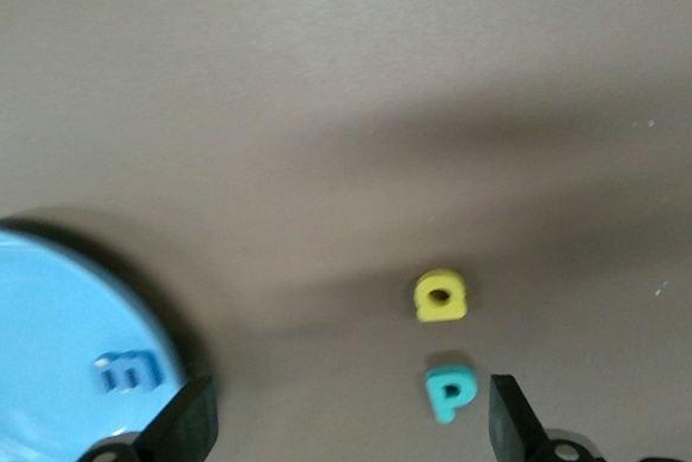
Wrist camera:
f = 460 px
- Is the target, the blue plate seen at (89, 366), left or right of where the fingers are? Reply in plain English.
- In the photo, the blue plate seen at (89, 366) is found to the left of the gripper.
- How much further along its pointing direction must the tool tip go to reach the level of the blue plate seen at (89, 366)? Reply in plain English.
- The fingertips would draw even with the blue plate seen at (89, 366) after a forward move of 10.4 centimeters.
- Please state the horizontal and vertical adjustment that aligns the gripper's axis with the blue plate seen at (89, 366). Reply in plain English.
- Aligning the claw with the blue plate seen at (89, 366) in the end effector's frame takes 16.4 centimeters to the left and 4.0 centimeters down.
